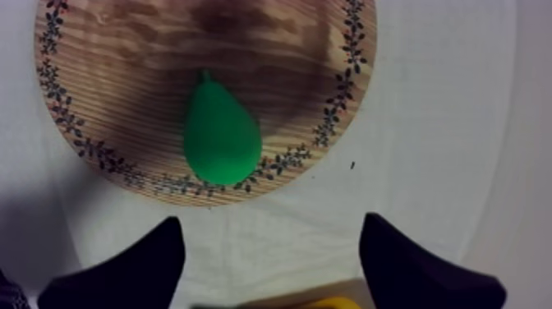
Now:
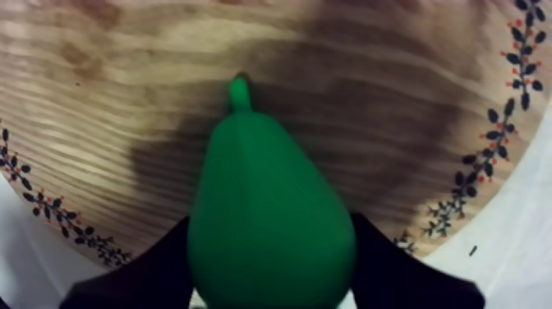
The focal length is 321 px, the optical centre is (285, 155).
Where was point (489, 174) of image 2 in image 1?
[344, 108]
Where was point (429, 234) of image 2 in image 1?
[316, 145]
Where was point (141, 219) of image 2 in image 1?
[157, 147]
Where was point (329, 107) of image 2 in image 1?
[256, 78]
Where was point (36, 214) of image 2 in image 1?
[81, 155]
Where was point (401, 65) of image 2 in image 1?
[288, 57]
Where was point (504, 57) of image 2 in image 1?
[341, 49]
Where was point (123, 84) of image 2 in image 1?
[156, 69]
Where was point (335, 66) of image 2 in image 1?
[258, 59]
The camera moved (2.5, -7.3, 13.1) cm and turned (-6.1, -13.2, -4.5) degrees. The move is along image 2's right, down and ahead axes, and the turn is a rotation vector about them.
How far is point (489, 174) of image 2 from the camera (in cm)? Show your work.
In image 1: (344, 108)
Lens distortion: too large to triangulate
Depth ~ 12.7 cm
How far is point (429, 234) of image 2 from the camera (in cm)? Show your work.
In image 1: (316, 145)
Lens distortion: too large to triangulate
Depth ~ 14.2 cm
